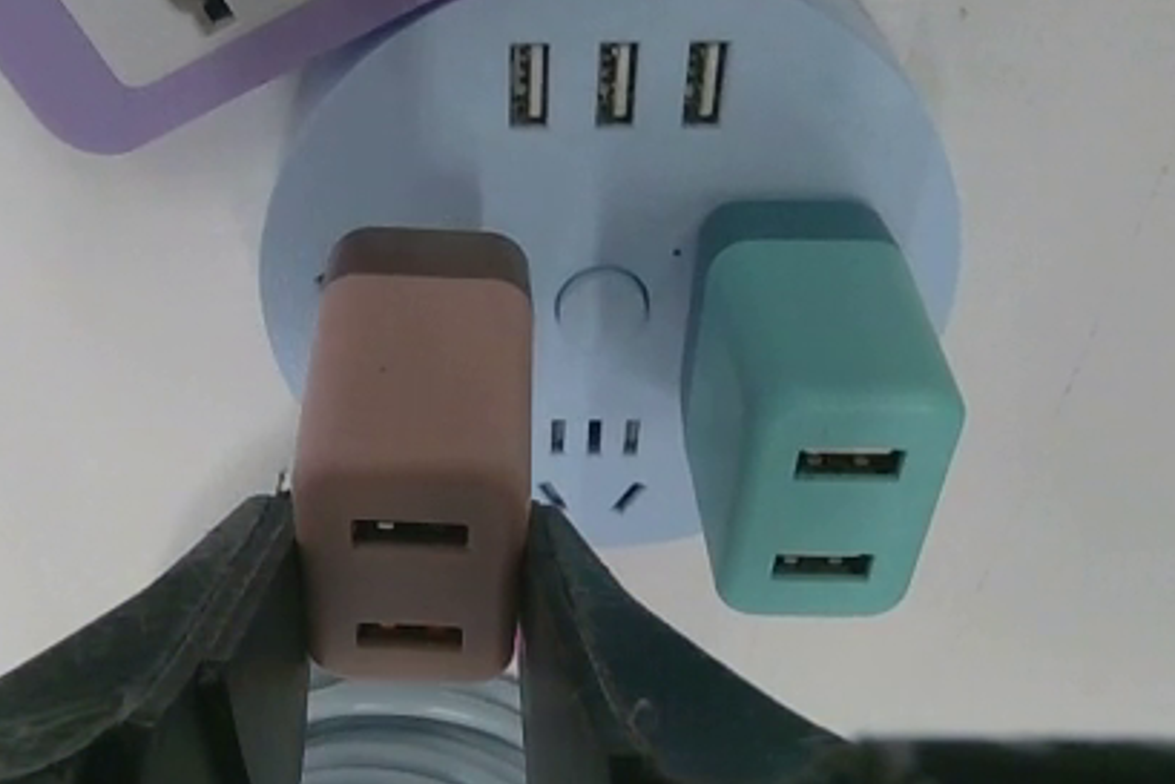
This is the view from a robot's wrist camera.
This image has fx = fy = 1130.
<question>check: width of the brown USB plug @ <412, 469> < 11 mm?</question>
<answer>No.</answer>
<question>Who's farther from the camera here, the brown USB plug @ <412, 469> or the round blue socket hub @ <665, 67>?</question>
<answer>It would be the round blue socket hub.</answer>
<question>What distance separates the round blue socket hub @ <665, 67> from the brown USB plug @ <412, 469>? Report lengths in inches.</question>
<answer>approx 2.9 in</answer>
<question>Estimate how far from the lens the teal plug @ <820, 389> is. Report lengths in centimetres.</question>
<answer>About 13.6 cm.</answer>
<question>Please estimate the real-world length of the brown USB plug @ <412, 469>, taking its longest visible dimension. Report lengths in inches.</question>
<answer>Best guess, 2.2 in.</answer>
